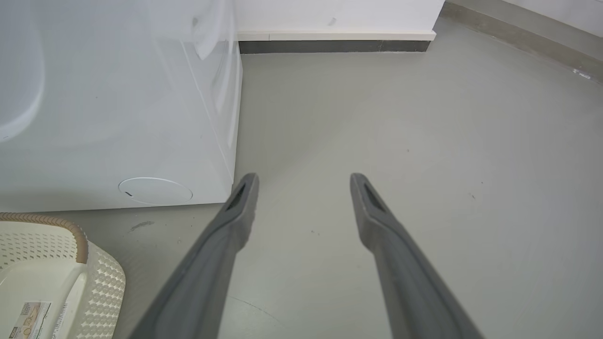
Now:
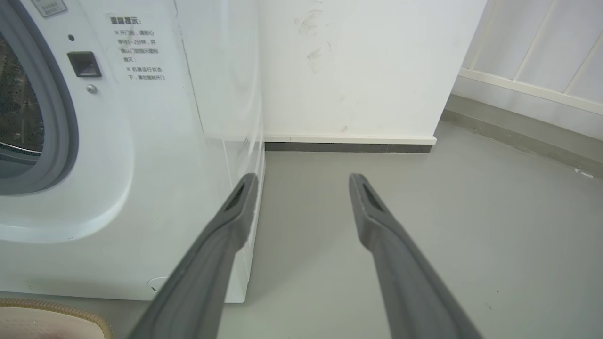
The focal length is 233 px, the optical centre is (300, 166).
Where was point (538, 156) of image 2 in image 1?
[540, 56]
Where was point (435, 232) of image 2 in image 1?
[425, 132]
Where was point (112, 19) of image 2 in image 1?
out of view
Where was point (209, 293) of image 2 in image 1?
on the gripper
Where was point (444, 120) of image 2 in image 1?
[444, 16]
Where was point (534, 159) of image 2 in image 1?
[535, 59]
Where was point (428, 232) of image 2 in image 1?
[418, 132]
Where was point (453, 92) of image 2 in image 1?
out of view
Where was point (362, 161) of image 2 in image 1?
[351, 61]
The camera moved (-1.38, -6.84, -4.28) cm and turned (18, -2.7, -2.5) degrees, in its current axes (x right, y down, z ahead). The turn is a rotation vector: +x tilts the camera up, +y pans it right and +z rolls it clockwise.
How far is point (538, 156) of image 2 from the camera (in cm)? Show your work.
Same point in image 1: (540, 56)
Lens distortion: too large to triangulate
Depth by eye ≈ 96.1 cm
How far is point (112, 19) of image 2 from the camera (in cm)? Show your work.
Same point in image 1: out of view, so can't triangulate
Depth by eye ≈ 16.5 cm
